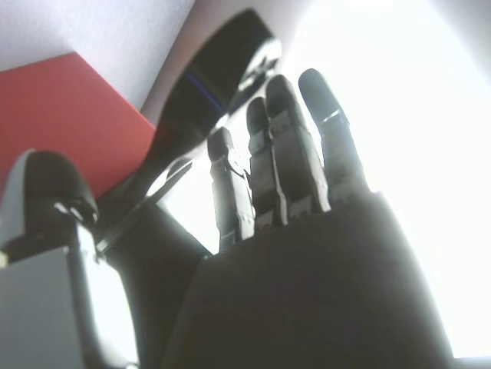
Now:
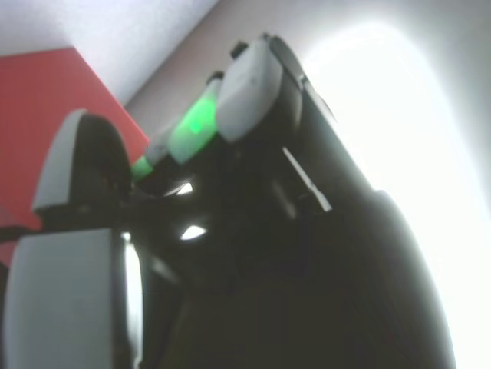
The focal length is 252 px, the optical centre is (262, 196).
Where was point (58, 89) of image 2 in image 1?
[64, 89]
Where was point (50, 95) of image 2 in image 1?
[57, 95]
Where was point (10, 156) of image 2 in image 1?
[28, 149]
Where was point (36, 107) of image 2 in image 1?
[46, 106]
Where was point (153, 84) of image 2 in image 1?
[160, 82]
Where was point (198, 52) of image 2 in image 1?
[195, 42]
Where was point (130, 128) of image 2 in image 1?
[133, 117]
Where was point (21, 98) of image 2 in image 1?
[32, 100]
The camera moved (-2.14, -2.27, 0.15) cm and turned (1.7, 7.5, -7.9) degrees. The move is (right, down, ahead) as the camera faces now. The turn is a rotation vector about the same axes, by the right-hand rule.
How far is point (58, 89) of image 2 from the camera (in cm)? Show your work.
Match in image 1: (64, 89)
Lens distortion: small
Corrected for the turn = (64, 89) rotated by (-1.7, -7.5, 7.9) degrees = (27, 55)
Disparity in y = 55 − 89 = -34 px
Pixels from centre = 55 − 196 = -141 px
Depth = (focal length × move down − pixels from centre × move ahead) / disparity = (252 × (-2.27) − (-141) × 0.15) / (-34) = (-572.04 − (-21.15)) / (-34) = -550.89 / (-34) = 16.2 cm
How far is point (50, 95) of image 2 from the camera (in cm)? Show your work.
Match in image 1: (57, 95)
Lens distortion: small
Corrected for the turn = (57, 95) rotated by (-1.7, -7.5, 7.9) degrees = (17, 59)
Disparity in y = 59 − 95 = -36 px
Pixels from centre = 59 − 196 = -137 px
Depth = (focal length × move down − pixels from centre × move ahead) / disparity = (252 × (-2.27) − (-137) × 0.15) / (-36) = (-572.04 − (-20.55)) / (-36) = -551.49 / (-36) = 15.3 cm
